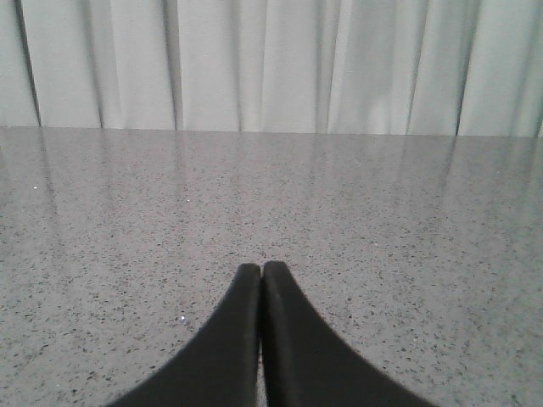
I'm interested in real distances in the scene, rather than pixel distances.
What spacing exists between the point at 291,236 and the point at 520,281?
18.9 cm

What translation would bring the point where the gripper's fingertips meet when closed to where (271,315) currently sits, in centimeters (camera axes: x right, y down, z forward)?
(0.2, -0.2, -3.0)

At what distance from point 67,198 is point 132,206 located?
7.9 centimetres

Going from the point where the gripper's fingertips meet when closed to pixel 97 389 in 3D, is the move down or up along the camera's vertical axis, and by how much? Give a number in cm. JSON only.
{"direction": "down", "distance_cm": 8.2}

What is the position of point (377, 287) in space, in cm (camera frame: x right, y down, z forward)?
(9.0, 7.8, 32.3)

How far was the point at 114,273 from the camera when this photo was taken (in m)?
0.334

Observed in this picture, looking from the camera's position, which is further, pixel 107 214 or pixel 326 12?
pixel 326 12

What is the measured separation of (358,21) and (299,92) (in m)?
0.146

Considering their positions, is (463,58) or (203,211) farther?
(463,58)

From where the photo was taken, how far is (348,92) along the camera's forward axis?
729mm

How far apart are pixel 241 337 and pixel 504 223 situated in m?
0.432

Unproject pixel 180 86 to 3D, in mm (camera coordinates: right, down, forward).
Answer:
(-140, -174, 735)

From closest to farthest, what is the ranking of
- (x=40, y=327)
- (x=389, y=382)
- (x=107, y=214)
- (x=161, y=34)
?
(x=389, y=382), (x=40, y=327), (x=107, y=214), (x=161, y=34)

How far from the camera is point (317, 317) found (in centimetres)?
8.7

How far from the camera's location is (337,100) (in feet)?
2.404

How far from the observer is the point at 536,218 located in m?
0.442

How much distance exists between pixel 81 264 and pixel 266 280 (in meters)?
0.287

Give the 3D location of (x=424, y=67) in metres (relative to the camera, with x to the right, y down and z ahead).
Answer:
(0.279, -0.200, 0.716)

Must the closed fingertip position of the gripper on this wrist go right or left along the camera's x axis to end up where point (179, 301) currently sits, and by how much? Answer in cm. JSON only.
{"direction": "left", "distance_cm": 5.8}

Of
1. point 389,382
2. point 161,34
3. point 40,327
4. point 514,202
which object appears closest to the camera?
point 389,382

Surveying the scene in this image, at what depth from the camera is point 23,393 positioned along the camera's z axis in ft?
0.751

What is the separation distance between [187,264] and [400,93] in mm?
554

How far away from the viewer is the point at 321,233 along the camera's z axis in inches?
15.85

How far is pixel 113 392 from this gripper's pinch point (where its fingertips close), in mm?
159

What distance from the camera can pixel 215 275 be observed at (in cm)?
33.4

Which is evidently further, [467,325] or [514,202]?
[514,202]

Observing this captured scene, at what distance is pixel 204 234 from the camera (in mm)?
396
